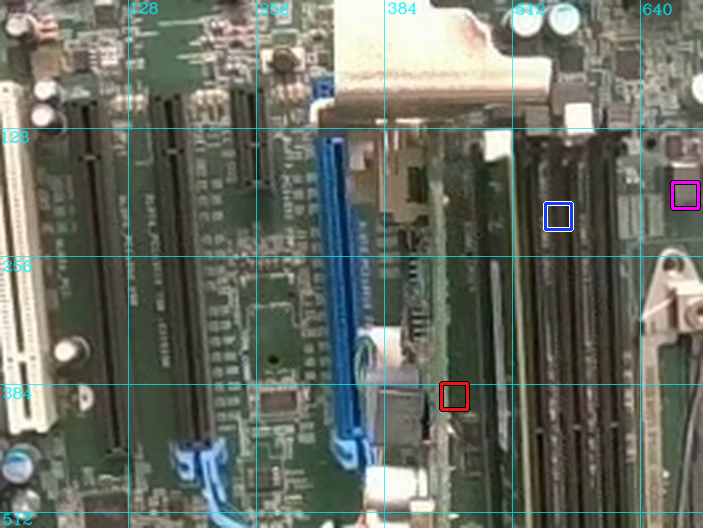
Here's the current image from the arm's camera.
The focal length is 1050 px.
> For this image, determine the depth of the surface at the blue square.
About 27.2 centimeters.
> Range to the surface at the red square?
About 27.5 centimeters.
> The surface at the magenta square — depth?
About 27.2 centimeters.
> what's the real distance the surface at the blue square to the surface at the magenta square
About 3.3 centimeters.
